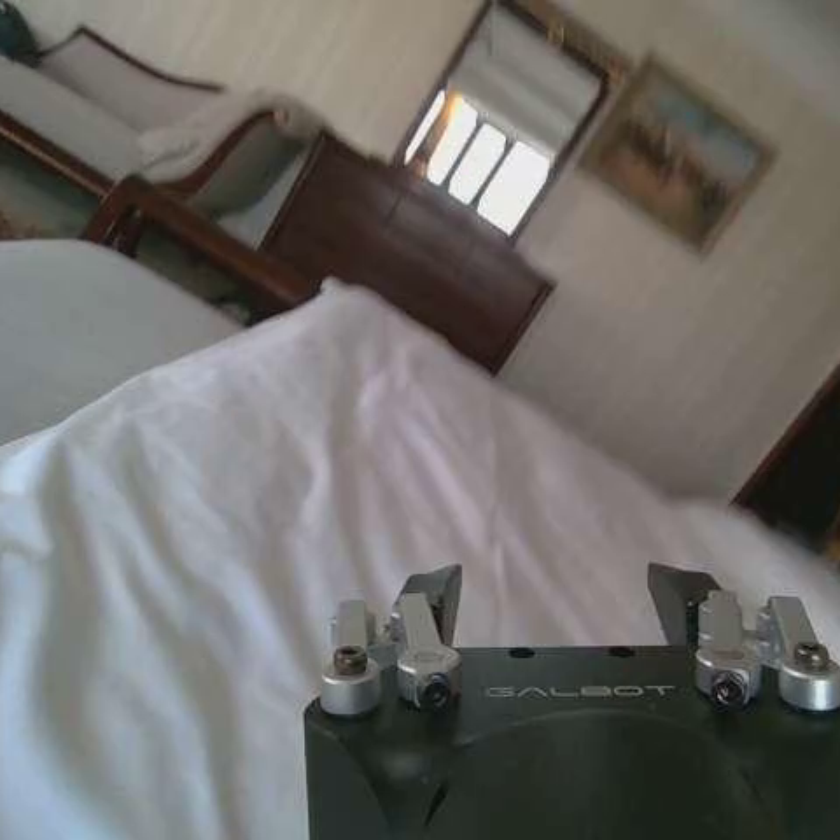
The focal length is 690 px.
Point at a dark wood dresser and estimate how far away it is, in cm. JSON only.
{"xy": [364, 223], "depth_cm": 292.4}
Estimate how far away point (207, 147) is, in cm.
253.4
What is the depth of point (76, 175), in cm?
252.9
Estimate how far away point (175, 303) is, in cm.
134.2
